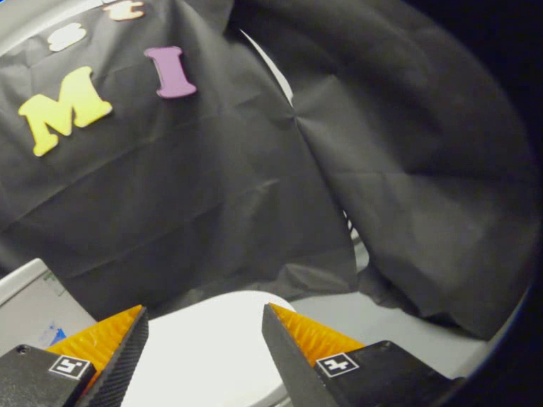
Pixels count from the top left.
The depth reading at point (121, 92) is 67.3 cm.
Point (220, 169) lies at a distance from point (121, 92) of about 57.8 cm.
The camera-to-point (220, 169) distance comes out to 91.6 cm.
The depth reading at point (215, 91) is 83.2 cm.
